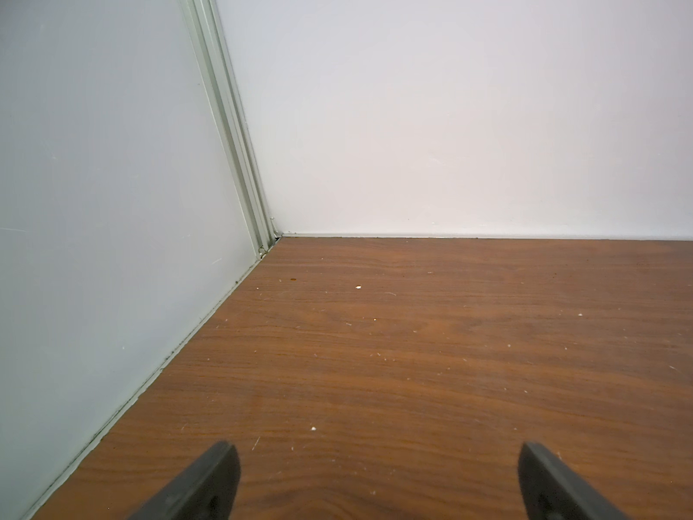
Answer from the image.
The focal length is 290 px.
The nearer to the camera, of point (149,466) and point (438,217), is point (149,466).
The picture puts point (627,329) at a depth of 0.25 m.
The camera depth at point (689,405) is 0.19 m.
Measured from the camera, point (665,186) is 0.36 m away.
The nearer to the camera, of point (378,219) and point (66,441), is point (66,441).
Point (149,466) lies at a distance from point (438,217) of about 0.44 m.
